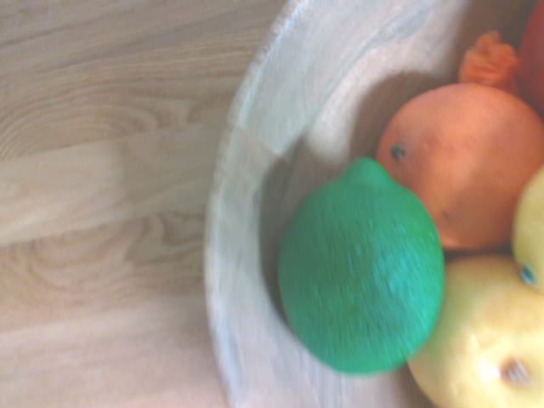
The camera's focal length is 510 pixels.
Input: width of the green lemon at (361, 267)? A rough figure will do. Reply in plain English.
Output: About 7 cm.
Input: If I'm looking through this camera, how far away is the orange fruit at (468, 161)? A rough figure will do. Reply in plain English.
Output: 21 cm, roughly.
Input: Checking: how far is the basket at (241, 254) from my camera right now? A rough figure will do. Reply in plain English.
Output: Somewhere near 20 cm.
